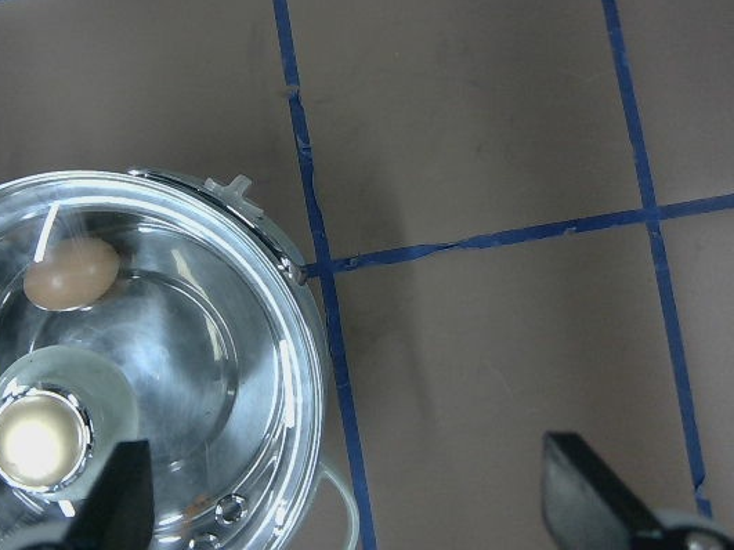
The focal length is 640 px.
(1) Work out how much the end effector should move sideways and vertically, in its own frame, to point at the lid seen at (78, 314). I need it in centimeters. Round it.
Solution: 15 cm left; 3 cm down.
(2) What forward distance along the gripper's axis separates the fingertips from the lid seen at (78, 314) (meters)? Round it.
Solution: 0.25 m.
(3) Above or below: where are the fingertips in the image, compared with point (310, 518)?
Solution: Above.
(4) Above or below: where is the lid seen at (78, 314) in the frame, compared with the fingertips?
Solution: Above.
